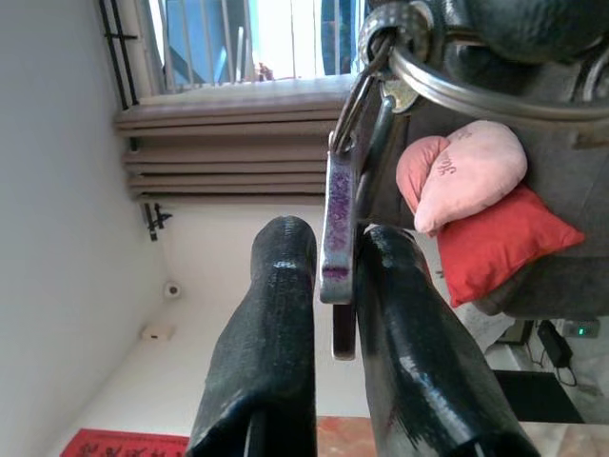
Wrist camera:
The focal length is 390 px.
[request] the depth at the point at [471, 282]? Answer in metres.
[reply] ~0.884 meters.
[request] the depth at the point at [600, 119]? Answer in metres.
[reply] ~0.074 meters.
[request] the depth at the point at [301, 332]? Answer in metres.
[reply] ~0.065 meters.
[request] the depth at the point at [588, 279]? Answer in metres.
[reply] ~0.856 meters.
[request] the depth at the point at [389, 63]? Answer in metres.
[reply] ~0.076 meters.
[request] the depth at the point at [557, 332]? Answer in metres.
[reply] ~1.177 meters.
